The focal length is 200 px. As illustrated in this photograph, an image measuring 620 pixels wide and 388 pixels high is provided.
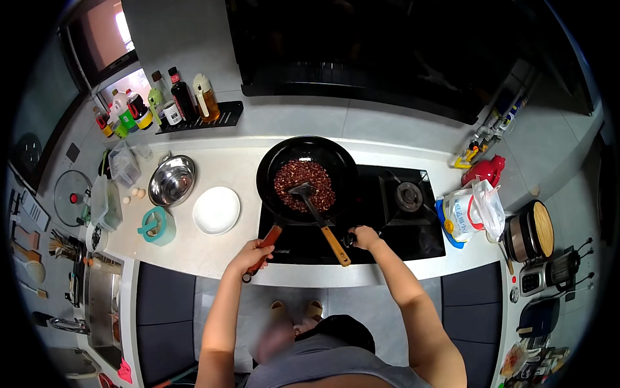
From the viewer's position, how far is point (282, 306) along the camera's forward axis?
47.89 inches

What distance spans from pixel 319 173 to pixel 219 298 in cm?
52.9

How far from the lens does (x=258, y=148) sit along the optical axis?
89.5 cm

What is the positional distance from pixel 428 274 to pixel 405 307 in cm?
37.8

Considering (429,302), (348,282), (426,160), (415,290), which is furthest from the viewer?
(426,160)

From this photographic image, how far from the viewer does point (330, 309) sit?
4.262 feet

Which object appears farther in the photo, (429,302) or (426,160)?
(426,160)

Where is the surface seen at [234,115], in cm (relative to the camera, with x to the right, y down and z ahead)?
(-27.9, -29.7, 65.7)

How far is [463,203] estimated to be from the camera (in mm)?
604

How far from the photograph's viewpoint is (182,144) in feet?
2.77

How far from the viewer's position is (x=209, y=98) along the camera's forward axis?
1.913 feet

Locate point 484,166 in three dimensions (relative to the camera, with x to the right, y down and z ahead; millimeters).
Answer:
(896, -149, 720)

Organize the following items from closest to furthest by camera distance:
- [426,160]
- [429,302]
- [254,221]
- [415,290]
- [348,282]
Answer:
[429,302] < [415,290] < [348,282] < [254,221] < [426,160]

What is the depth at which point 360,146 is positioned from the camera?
0.89 m

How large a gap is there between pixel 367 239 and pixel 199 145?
0.86 m

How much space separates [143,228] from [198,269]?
29.3 cm

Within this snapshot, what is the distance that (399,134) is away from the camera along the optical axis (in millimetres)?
820

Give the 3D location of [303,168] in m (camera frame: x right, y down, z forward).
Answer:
(-0.024, -0.100, 0.720)

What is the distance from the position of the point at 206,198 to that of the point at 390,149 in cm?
85.1

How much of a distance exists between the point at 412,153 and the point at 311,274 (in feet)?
2.49

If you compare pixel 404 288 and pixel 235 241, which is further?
pixel 235 241

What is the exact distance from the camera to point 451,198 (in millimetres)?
663

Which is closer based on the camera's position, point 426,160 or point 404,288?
point 404,288
